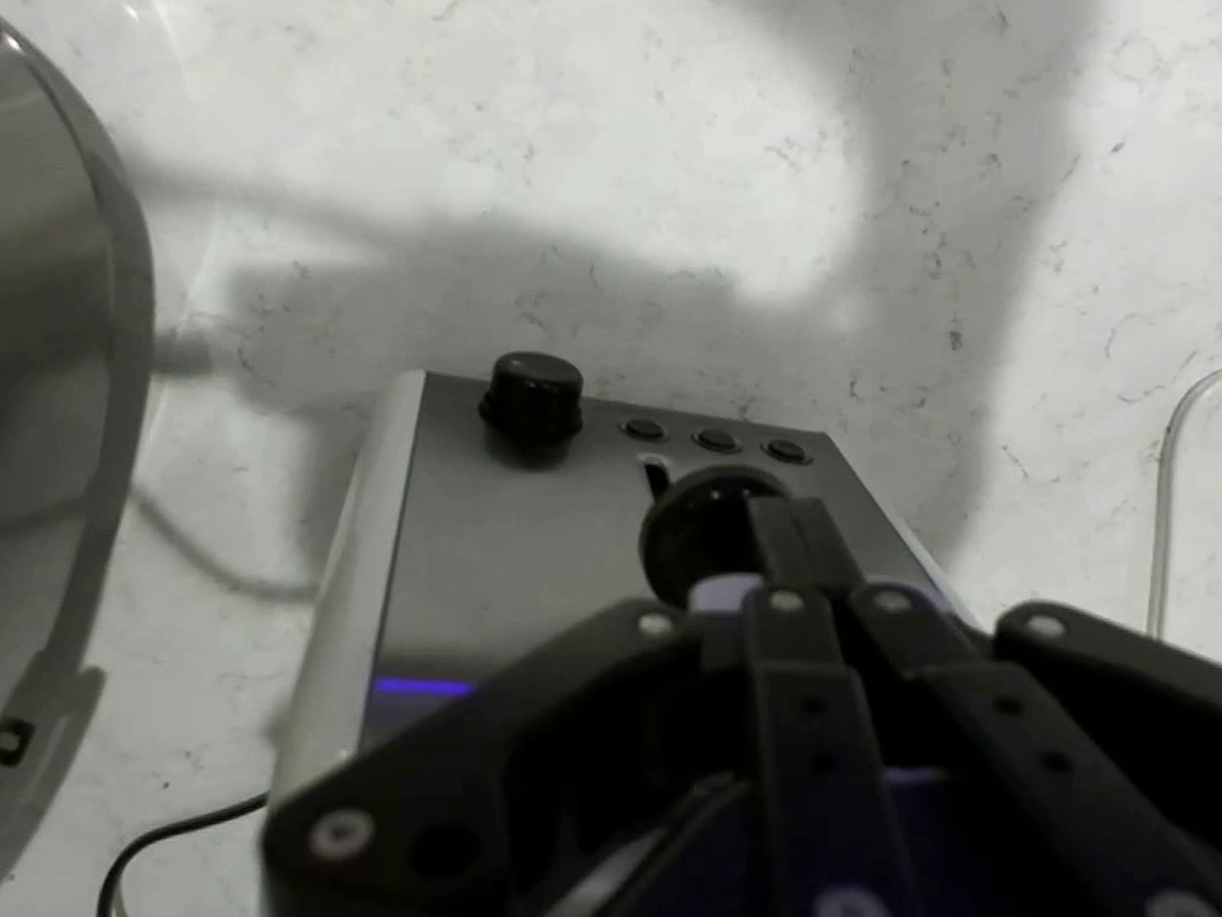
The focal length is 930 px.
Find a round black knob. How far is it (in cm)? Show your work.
Pixel: (533, 396)
Edge pixels: (483, 397), (579, 400)
Size in the image = √((579 − 483)² + (400 − 397)²) = 96 px
Actual size ≈ 2.7 cm
Distance from the camera = focal length × actual size ÷ size in the image = 930 × 2.7 ÷ 96 = 26.2 cm
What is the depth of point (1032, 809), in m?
0.082
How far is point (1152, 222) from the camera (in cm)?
31.3
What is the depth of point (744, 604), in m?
0.128
